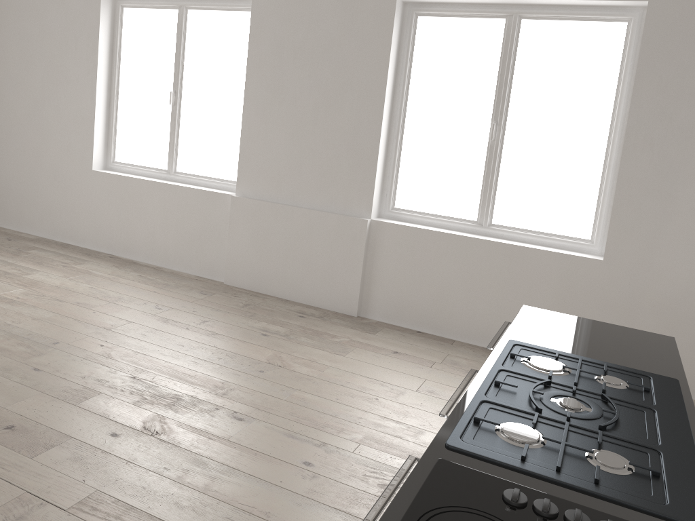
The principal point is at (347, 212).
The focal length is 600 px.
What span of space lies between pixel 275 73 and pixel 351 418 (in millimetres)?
3096

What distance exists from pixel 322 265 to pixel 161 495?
2.81 meters

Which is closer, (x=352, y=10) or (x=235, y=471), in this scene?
(x=235, y=471)

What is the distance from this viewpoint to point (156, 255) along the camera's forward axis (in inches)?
233

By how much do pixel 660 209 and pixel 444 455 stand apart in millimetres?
3411

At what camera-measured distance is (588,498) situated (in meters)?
1.17

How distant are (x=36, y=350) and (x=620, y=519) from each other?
3.51 metres

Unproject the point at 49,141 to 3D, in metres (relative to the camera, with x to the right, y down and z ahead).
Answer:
(-3.19, -0.76, 6.41)

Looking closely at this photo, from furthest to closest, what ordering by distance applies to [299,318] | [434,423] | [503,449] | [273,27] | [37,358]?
[273,27]
[299,318]
[37,358]
[434,423]
[503,449]

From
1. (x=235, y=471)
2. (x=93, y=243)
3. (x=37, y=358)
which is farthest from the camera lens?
(x=93, y=243)

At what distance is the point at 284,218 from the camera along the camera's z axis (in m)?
5.21

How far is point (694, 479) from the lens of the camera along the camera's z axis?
1.28m

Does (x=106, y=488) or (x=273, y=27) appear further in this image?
(x=273, y=27)

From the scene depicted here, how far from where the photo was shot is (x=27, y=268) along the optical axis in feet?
17.5

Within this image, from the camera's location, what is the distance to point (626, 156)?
4113 millimetres

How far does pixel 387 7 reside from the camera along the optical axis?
4730 mm

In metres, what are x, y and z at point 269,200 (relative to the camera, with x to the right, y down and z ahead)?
(-0.70, -0.11, 5.33)

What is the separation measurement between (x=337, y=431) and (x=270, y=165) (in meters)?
2.76

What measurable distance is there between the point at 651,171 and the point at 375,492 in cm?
284

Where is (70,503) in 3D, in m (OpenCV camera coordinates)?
(-1.07, 1.13, 2.32)

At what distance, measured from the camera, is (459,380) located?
3925mm

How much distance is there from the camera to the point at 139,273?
5.56 m

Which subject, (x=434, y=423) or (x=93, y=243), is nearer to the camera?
(x=434, y=423)
